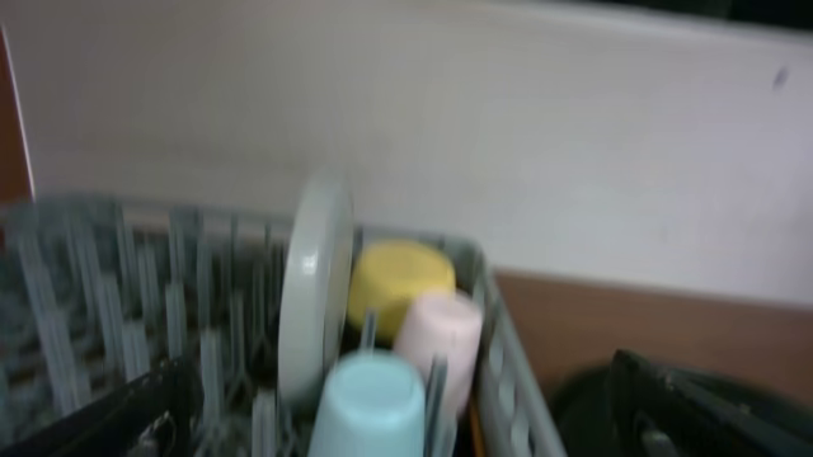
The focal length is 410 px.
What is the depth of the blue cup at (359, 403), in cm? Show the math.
Physical size ~ 5.7 cm
Edge pixels: (320, 403), (424, 403)
Size in pixels = 424 - 320 = 104 px
Depth = focal length * physical size / size in pixels = 410 * 5.7 / 104 = 22.5 cm
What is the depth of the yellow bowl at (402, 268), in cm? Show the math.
Physical size ~ 11.5 cm
Edge pixels: (348, 319), (434, 249)
Size in pixels = sqrt((434 - 348)**2 + (319 - 249)**2) = 111 px
Depth = focal length * physical size / size in pixels = 410 * 11.5 / 111 = 42.5 cm
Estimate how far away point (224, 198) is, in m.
0.624
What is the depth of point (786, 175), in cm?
60.3
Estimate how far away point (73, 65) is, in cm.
55.7
